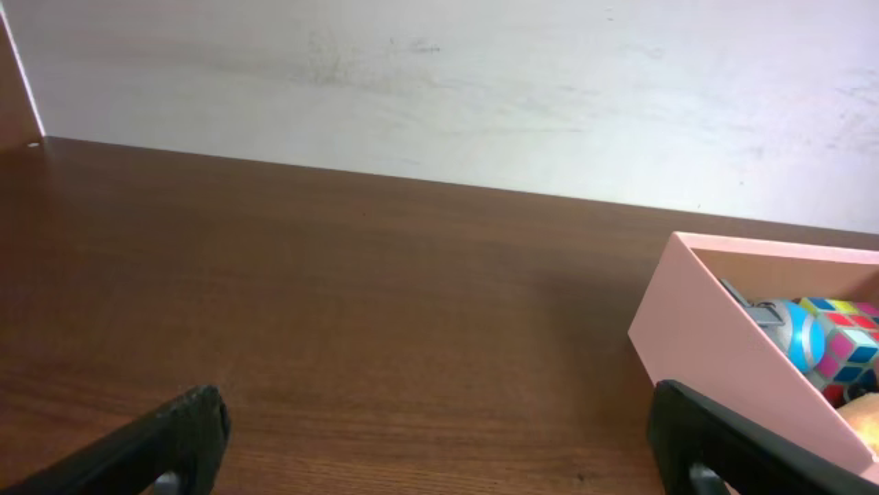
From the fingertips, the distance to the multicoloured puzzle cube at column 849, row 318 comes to 39.1 cm.
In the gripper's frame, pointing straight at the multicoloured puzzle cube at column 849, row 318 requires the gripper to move down.
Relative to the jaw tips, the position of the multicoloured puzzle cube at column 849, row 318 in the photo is higher.
